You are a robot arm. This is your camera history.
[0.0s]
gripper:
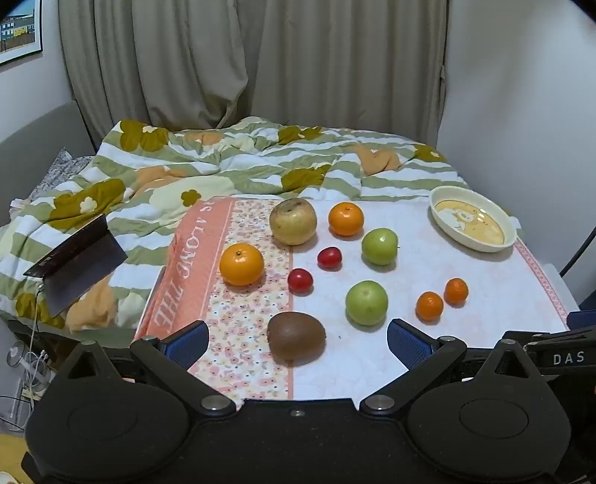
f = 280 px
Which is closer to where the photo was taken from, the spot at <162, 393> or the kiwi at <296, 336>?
The spot at <162, 393>.
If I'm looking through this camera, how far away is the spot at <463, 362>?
Around 3.3 in.
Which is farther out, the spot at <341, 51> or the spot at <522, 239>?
The spot at <341, 51>.
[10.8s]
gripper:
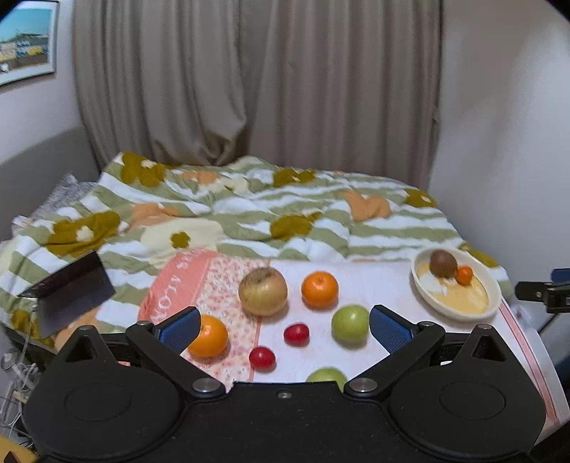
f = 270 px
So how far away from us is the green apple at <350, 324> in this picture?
Around 13.0 in.
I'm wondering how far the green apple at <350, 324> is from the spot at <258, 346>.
Around 4.8 in.
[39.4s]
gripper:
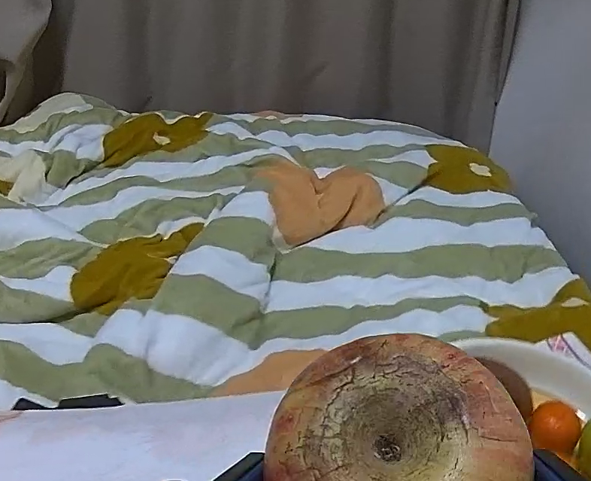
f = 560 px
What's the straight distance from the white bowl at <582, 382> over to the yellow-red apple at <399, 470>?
Around 12.5 in.
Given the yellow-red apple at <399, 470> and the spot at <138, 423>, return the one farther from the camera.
The spot at <138, 423>.
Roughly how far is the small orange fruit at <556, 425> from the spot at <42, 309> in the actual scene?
Around 24.9 in.
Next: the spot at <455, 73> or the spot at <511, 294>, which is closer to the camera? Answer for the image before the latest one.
The spot at <511, 294>.
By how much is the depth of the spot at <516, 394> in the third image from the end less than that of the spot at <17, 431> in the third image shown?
11.2 in.
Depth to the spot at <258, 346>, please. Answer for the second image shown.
Around 12.6 in.
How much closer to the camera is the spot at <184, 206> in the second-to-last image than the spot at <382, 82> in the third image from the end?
11.5 in.
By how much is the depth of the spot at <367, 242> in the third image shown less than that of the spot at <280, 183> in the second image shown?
13.8 in.
